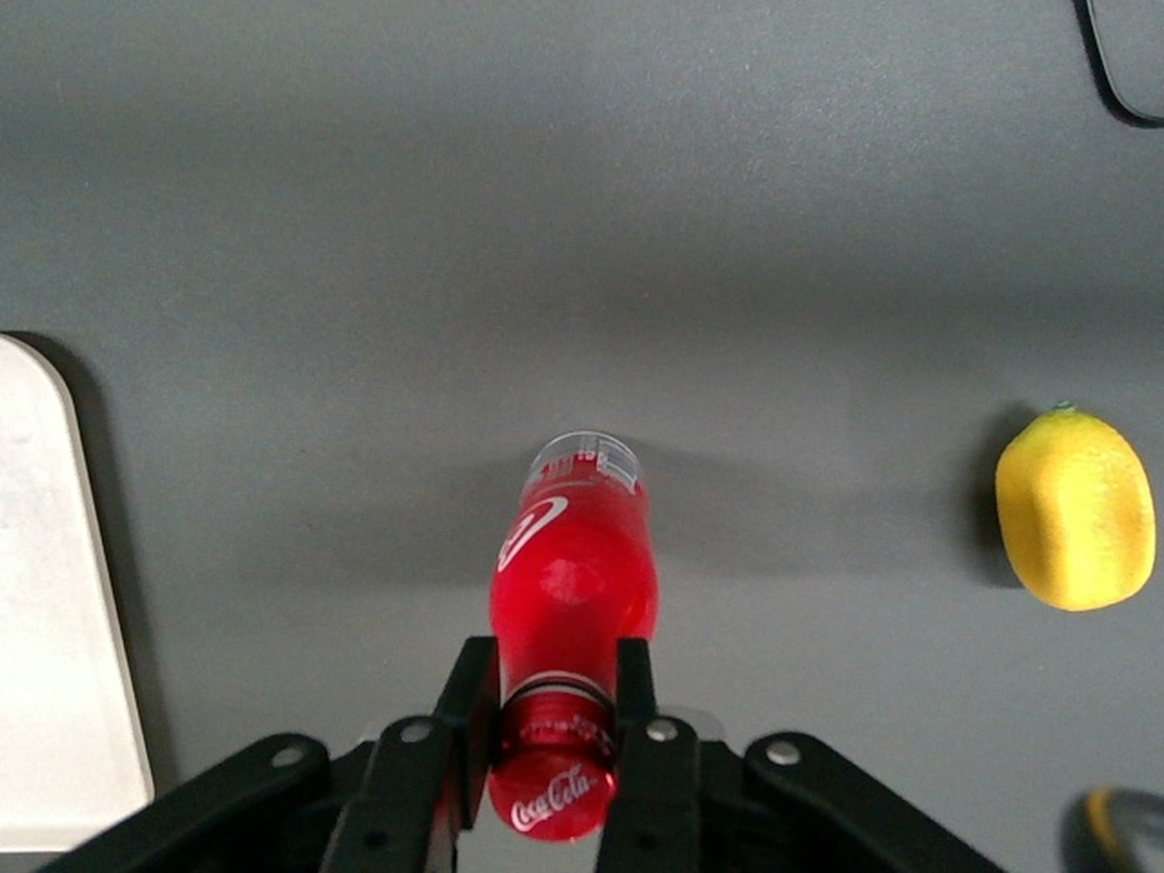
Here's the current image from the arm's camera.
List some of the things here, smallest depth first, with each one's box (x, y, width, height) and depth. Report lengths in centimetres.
yellow lemon: [995, 404, 160, 207], 26.7 cm
white rectangular board: [0, 335, 153, 516], 34.2 cm

